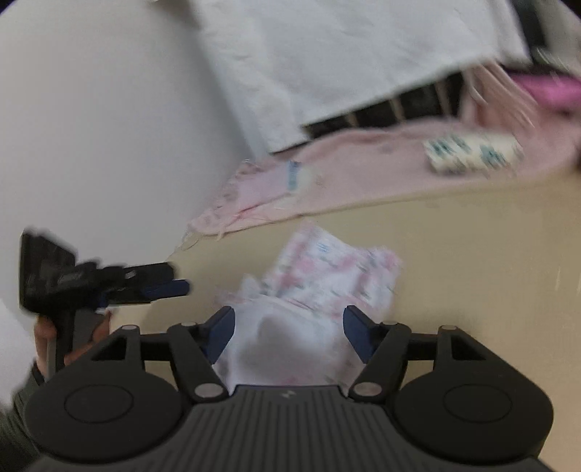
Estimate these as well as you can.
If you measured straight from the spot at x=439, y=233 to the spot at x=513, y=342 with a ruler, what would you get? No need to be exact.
That's roughly 17 centimetres.
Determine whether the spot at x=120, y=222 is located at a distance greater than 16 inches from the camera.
Yes.
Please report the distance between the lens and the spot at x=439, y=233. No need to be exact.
About 29 centimetres.
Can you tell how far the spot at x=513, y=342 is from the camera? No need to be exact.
Its depth is about 14 centimetres.
